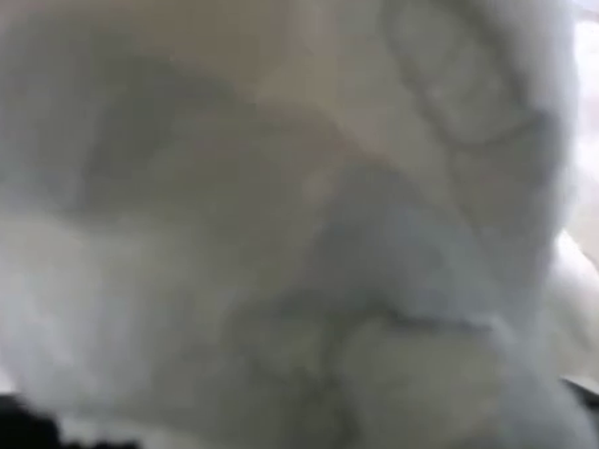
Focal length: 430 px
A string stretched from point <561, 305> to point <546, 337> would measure 0.6 in.
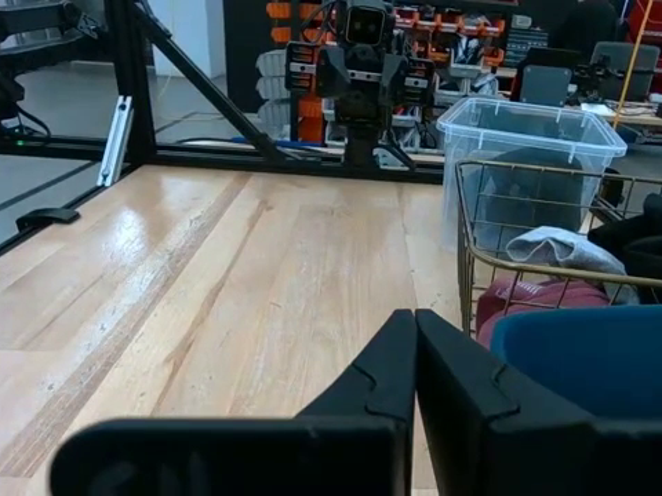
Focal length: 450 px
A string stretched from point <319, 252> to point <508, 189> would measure 8.5 in.
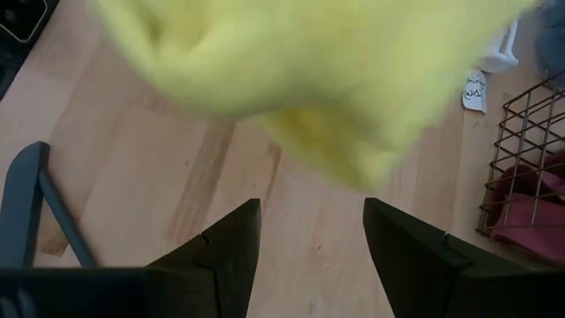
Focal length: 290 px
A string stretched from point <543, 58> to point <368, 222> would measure 16.6 in.
